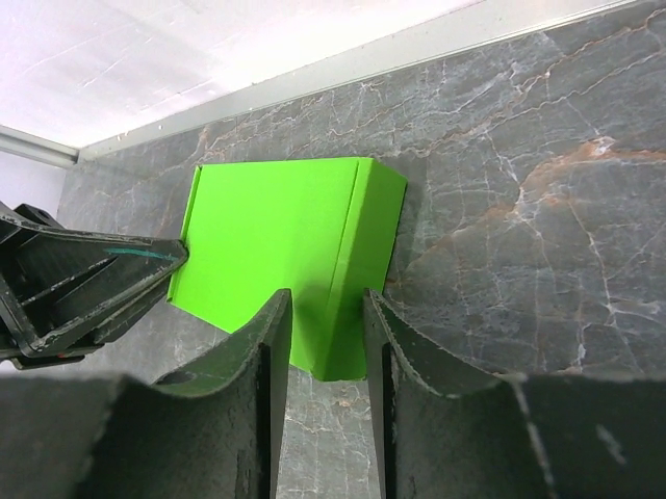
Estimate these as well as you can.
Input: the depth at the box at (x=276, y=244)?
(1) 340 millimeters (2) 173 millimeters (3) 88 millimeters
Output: 2
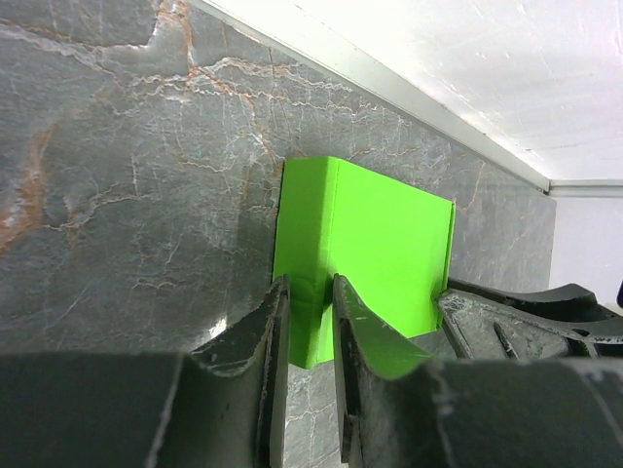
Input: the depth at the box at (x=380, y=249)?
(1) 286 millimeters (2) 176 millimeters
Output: 2
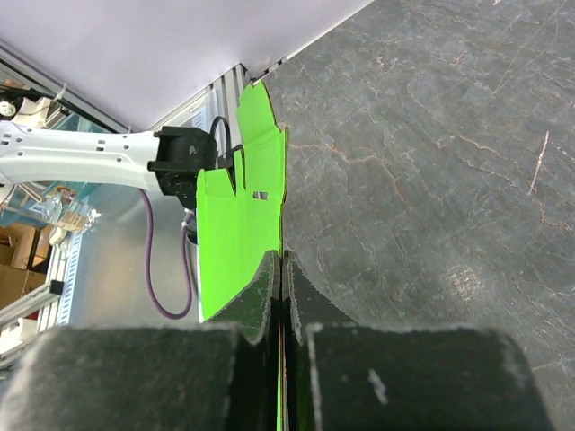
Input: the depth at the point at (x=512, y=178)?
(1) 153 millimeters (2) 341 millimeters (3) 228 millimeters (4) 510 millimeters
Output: 2
